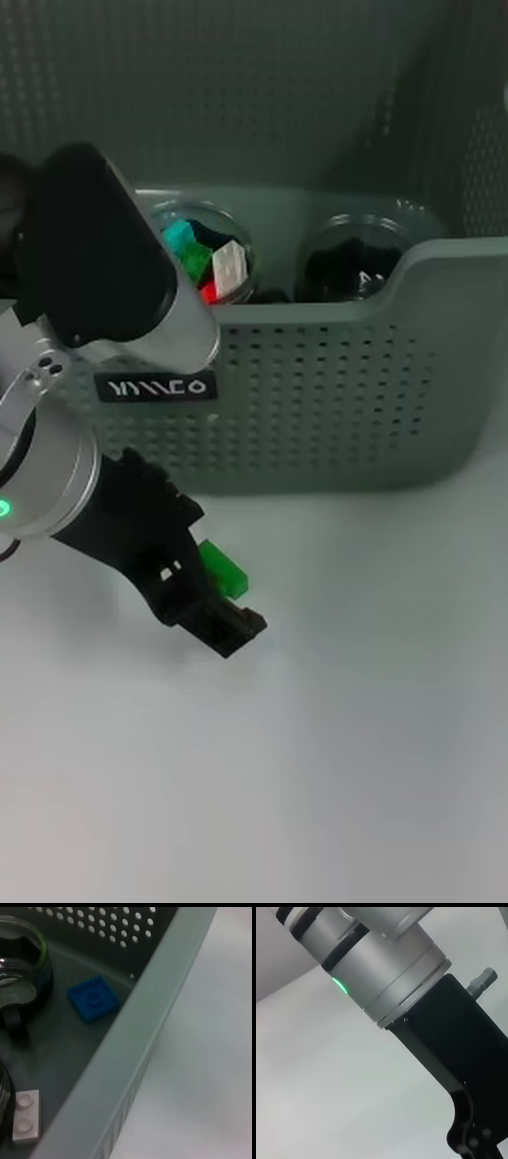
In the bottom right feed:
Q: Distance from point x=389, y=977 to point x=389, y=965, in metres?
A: 0.006 m
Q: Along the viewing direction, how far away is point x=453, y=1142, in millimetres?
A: 302 mm
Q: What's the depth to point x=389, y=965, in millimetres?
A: 269 mm
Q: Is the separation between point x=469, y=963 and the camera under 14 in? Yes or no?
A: No
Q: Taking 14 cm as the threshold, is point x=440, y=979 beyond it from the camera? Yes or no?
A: Yes
